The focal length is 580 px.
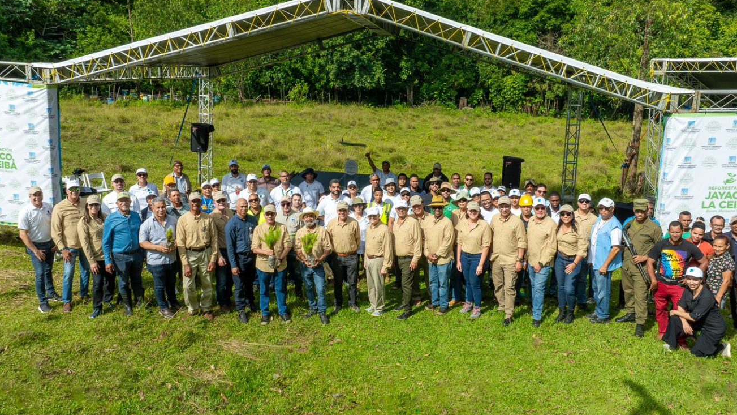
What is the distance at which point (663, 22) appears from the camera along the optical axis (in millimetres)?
16483

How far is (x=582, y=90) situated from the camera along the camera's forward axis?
1372 cm

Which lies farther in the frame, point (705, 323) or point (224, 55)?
point (224, 55)

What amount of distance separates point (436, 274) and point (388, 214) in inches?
59.0

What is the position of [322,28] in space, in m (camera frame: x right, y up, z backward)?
(-1.06, 4.08, -13.41)

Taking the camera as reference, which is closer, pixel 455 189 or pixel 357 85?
pixel 455 189

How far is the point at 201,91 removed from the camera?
1674 centimetres

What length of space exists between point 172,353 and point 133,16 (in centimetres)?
3924

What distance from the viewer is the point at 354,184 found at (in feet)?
34.1

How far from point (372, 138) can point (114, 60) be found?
15.7m

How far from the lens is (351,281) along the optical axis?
29.6ft

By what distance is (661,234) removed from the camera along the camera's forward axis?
8203mm

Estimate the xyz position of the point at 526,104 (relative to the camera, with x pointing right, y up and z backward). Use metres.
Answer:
(11.17, 7.25, -41.23)

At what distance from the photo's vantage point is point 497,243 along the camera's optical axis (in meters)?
8.54

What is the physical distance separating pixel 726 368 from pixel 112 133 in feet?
74.2

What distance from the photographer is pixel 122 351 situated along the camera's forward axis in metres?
7.61

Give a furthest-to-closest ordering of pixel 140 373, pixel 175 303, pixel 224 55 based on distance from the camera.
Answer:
pixel 224 55 > pixel 175 303 > pixel 140 373

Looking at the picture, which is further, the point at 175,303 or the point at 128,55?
the point at 128,55

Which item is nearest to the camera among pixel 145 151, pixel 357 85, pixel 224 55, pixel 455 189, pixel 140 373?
pixel 140 373

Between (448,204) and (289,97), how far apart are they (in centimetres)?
3034

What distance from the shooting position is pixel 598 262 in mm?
8431

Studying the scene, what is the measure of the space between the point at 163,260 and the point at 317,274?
220 centimetres

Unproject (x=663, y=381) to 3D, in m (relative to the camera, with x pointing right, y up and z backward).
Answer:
(3.55, -2.09, -6.98)
